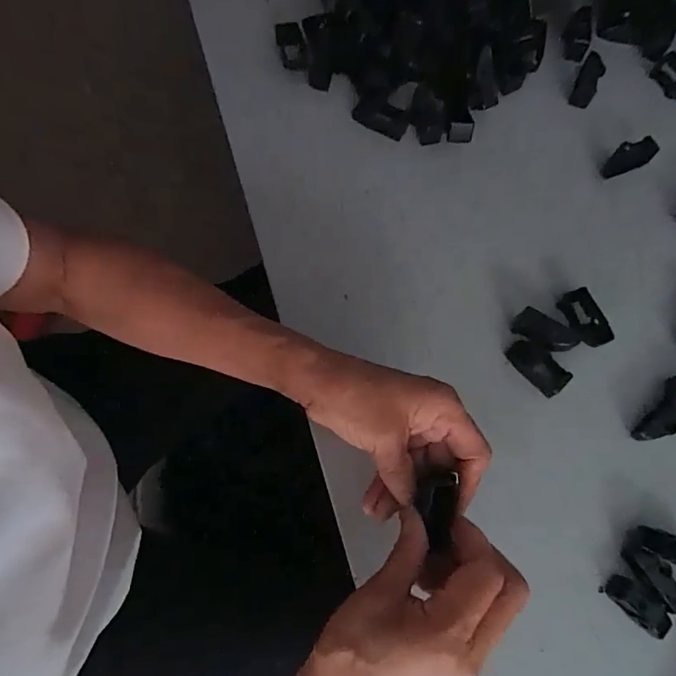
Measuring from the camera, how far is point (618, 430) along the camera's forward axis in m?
0.351

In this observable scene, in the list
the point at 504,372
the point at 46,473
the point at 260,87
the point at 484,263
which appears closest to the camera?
the point at 46,473

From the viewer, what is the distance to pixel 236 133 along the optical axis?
464mm

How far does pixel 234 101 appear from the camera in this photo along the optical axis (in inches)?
18.50

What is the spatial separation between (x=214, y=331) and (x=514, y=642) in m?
0.290

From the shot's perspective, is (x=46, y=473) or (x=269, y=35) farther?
(x=269, y=35)

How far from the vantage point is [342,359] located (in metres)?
0.292

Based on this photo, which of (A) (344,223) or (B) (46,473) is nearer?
(B) (46,473)

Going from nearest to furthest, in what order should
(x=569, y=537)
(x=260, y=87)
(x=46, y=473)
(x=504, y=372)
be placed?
(x=46, y=473), (x=569, y=537), (x=504, y=372), (x=260, y=87)

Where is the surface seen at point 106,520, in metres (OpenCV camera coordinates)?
(-0.153, 0.122, 0.321)

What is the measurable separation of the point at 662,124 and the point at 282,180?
36.1 centimetres

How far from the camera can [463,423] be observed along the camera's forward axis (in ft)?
0.908

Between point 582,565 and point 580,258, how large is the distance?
0.825 feet

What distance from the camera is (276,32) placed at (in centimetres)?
47.4

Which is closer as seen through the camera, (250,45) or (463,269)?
(463,269)

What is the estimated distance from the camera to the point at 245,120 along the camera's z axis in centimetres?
46.6

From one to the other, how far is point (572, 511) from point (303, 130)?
400 millimetres

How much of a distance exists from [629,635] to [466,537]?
0.564 feet

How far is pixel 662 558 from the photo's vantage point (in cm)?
30.7

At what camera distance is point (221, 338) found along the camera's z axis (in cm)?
31.5

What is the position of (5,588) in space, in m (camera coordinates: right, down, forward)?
(-0.147, 0.112, 0.215)

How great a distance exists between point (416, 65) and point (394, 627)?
1.464 ft

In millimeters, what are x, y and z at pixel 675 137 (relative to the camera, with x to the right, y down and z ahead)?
(316, -187, 440)
